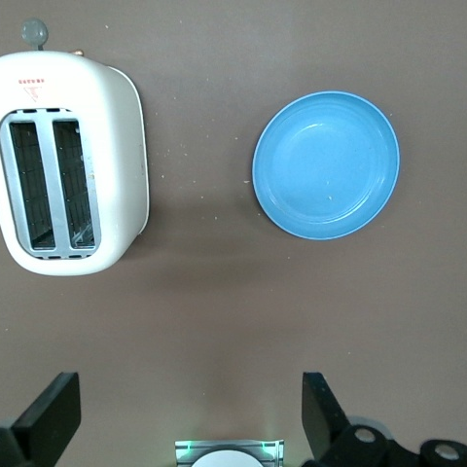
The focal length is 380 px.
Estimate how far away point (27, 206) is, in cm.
39.3
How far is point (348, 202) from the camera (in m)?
0.538
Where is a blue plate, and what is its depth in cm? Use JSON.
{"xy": [326, 156], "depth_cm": 52.0}
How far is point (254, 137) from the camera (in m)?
0.516
